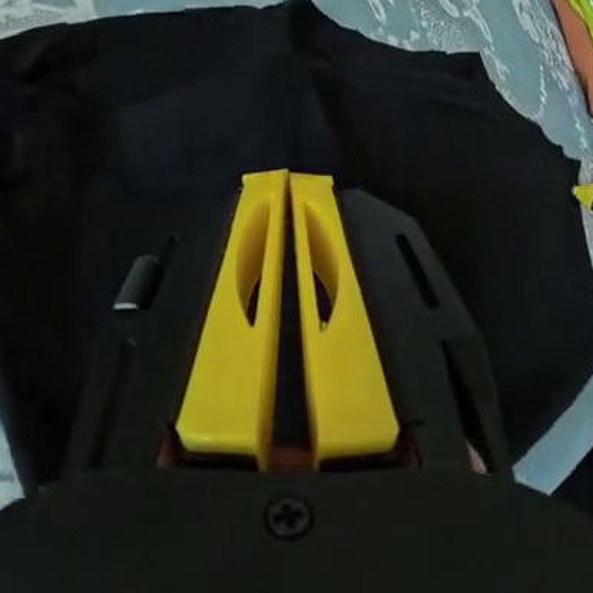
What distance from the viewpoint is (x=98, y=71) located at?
18.1 centimetres

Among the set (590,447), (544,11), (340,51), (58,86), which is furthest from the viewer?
(544,11)

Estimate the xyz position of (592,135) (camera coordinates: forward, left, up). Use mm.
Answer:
(667, -572, 276)

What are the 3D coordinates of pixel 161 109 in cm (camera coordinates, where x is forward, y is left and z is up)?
(19.9, 7.0, 9.4)

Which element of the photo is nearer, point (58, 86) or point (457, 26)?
point (58, 86)

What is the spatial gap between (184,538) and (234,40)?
25.6cm

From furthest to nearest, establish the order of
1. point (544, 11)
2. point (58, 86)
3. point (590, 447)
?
point (544, 11)
point (590, 447)
point (58, 86)

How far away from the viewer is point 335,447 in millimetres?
70

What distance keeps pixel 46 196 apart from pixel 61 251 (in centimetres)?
2.5

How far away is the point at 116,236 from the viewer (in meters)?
0.18

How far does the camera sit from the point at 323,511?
5.6cm

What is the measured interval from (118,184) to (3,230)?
0.06 metres

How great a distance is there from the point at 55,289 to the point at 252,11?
0.21m

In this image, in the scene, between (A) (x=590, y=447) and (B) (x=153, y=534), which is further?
(A) (x=590, y=447)

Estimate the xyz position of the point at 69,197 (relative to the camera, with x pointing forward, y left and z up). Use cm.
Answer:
(17.2, 10.2, 4.0)

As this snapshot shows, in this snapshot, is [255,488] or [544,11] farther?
[544,11]

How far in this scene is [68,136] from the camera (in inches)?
6.74

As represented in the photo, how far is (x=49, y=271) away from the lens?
0.17 metres

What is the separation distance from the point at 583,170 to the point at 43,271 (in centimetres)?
74.7

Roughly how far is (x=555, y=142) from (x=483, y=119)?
247mm

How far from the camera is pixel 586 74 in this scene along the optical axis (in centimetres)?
65.9

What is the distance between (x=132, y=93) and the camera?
19.2 centimetres

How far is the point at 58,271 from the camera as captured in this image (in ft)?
0.55
